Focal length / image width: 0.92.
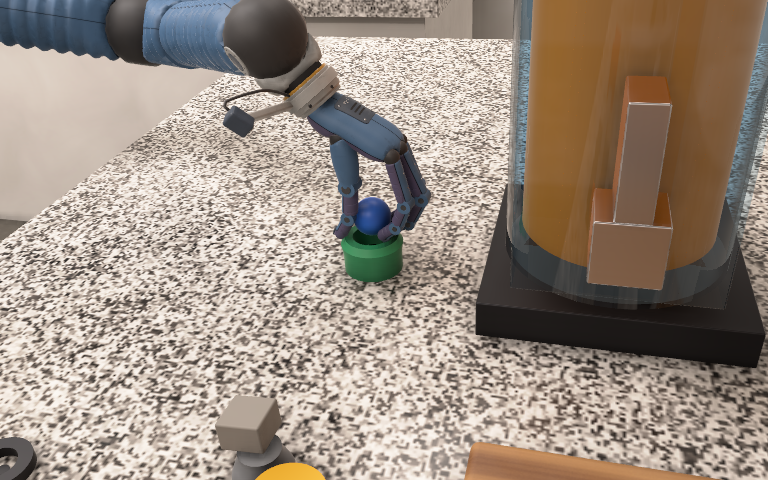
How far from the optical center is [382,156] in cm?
73.2

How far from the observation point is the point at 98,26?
1.082m

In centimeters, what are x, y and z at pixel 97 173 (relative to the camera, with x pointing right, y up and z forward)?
(-44.4, 10.3, 110.1)

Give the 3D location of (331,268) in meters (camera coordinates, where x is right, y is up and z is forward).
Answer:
(-0.062, -0.034, 0.835)

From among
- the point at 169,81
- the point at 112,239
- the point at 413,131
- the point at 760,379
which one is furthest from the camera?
the point at 169,81

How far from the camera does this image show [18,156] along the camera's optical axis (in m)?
2.737

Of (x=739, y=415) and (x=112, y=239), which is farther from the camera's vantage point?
(x=112, y=239)

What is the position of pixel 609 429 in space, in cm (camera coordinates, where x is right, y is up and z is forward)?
(19.1, -16.0, 60.1)

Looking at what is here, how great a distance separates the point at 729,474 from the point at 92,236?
779 millimetres

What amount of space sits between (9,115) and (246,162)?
1.970m

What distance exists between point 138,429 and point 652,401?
17.96 inches

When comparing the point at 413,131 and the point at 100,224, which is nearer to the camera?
the point at 100,224

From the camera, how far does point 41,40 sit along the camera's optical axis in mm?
1067

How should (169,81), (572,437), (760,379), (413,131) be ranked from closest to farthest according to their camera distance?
(572,437) → (760,379) → (413,131) → (169,81)

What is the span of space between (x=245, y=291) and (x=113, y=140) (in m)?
2.000

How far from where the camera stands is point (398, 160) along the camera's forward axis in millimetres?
737

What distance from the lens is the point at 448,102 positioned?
127.0 cm

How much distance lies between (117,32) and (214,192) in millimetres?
297

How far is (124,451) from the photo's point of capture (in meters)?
0.612

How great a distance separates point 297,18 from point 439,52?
0.855 metres

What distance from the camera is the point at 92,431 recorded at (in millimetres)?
634

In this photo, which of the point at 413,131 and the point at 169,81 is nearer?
the point at 413,131

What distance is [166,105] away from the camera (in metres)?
2.440
